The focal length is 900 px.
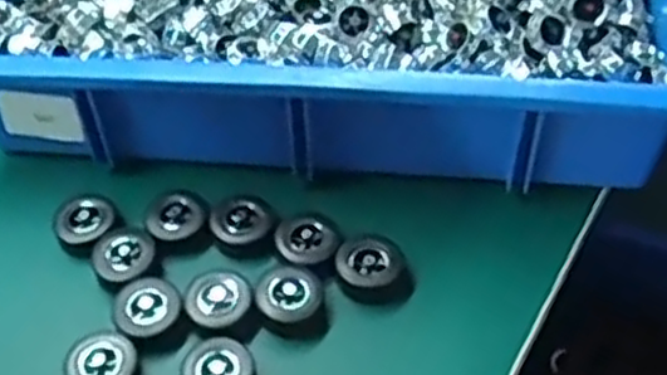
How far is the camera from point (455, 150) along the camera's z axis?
524 millimetres

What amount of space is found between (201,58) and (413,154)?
13.7 cm

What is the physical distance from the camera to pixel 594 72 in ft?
1.646

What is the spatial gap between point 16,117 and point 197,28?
0.124 m

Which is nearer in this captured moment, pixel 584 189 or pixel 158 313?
pixel 158 313

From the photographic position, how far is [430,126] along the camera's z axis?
0.500 meters

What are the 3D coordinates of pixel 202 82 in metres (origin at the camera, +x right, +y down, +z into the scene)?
(-0.071, -0.057, 0.484)

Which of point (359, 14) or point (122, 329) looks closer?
point (122, 329)

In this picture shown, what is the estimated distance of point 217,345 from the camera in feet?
1.541

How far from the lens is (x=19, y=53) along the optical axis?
51.1cm

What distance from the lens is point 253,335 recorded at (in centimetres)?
49.6

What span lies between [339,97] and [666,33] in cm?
19.8

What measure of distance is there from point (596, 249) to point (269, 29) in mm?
356

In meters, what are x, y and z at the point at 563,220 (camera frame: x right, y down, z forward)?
(0.136, 0.019, 0.545)

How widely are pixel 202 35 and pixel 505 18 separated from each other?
0.180 metres

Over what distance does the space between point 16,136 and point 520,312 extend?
12.78 inches

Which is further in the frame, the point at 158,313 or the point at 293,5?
the point at 293,5

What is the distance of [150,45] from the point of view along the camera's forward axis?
0.510 m

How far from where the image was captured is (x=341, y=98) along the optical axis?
481 mm

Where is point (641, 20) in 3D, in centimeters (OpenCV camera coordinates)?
(18.1, -9.8, 53.1)

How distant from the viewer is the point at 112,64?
1.640 ft
